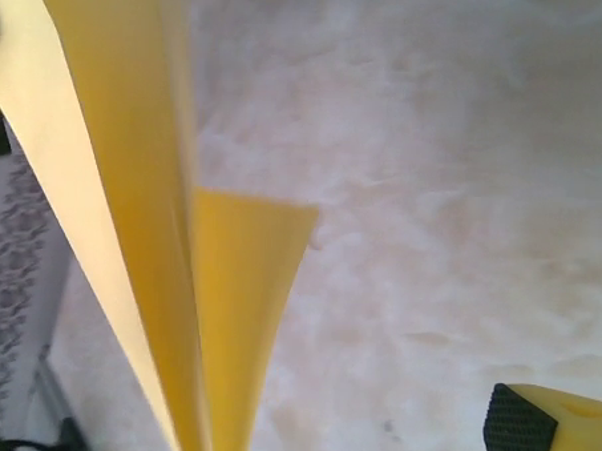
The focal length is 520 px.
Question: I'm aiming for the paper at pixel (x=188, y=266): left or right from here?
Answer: Left.

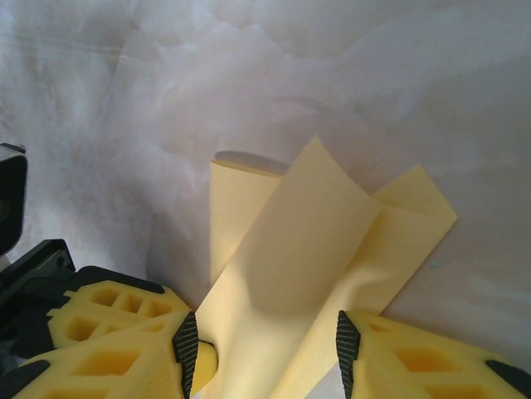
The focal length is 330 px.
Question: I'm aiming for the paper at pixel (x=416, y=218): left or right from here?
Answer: Right.

